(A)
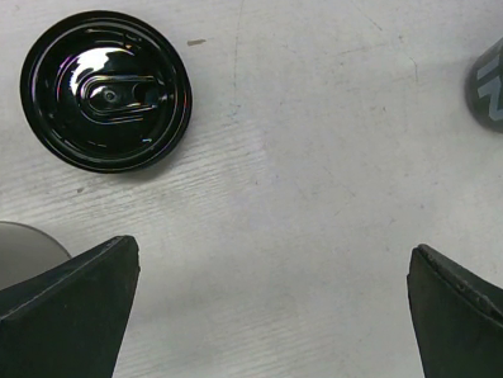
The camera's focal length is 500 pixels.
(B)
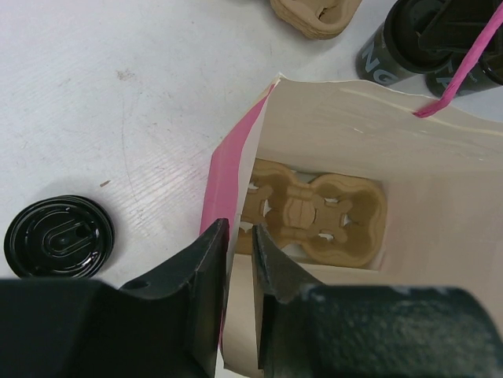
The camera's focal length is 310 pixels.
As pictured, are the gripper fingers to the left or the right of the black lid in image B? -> Right
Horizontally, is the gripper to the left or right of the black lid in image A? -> Right
